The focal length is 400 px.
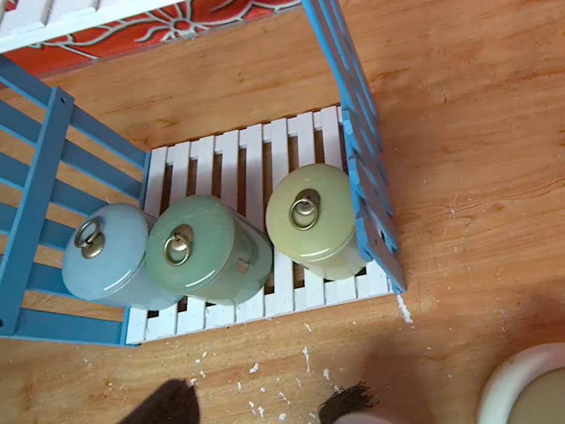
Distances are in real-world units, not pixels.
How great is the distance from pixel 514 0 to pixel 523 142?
0.195 metres

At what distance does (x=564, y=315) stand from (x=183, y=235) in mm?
337

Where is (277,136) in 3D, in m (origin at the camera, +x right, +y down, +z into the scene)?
(-0.002, -0.085, 0.490)

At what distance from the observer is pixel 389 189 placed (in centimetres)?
42.7

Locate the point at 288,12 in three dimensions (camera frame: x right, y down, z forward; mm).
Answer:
(10, -270, 578)

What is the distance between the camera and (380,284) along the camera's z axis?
0.379m

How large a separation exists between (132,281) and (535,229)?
37.2cm

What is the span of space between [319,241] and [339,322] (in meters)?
0.118

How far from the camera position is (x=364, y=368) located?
0.380 meters

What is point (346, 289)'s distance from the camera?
393mm

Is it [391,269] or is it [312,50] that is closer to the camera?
[391,269]

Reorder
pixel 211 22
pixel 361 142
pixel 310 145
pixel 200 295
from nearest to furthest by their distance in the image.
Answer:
pixel 361 142 → pixel 200 295 → pixel 310 145 → pixel 211 22

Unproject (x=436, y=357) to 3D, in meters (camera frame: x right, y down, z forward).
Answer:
(0.141, 0.124, 0.355)

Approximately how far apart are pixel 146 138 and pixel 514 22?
49.8 cm

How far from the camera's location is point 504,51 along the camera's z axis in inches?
16.57

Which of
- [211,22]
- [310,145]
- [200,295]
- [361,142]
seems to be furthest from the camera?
[211,22]

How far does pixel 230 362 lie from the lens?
0.438 m

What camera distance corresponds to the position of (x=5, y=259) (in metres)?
0.388

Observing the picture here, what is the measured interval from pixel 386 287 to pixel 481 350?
100mm

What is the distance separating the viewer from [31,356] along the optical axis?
0.538 meters

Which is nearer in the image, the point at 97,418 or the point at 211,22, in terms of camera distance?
the point at 97,418

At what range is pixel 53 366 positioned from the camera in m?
0.522

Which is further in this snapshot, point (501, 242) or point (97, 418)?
point (97, 418)
